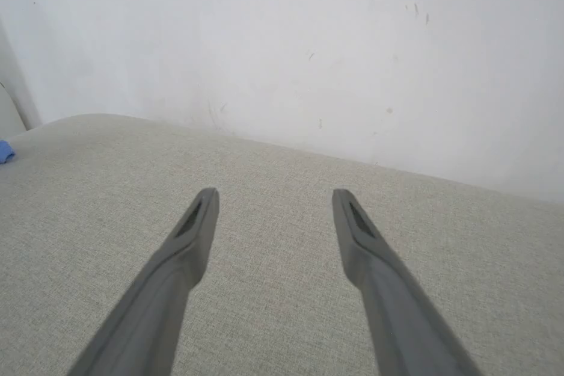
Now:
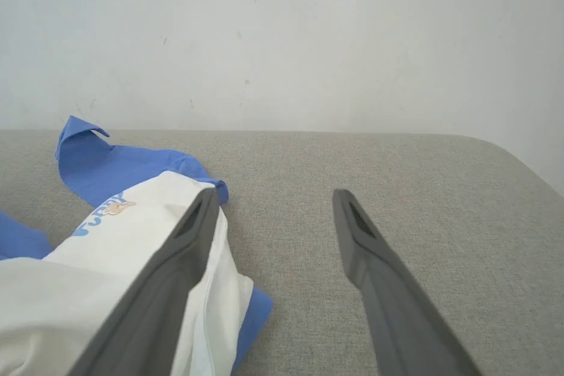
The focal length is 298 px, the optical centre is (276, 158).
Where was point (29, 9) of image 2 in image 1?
[187, 11]
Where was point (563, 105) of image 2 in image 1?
out of view
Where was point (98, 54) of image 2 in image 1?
[241, 61]
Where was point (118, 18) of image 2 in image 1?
[269, 28]
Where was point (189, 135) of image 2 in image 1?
[325, 164]
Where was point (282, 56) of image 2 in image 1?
[442, 90]
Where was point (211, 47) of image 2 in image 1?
[359, 69]
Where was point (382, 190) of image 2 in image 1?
out of view
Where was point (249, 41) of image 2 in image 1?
[405, 68]
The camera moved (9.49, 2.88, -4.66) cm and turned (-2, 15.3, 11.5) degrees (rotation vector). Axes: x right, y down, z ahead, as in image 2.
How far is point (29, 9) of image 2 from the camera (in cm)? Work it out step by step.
In image 1: (187, 11)
Lens distortion: too large to triangulate
Estimated depth: about 56.1 cm
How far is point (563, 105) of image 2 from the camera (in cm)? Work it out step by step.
In image 1: out of view, so can't triangulate
Estimated depth: about 59.0 cm
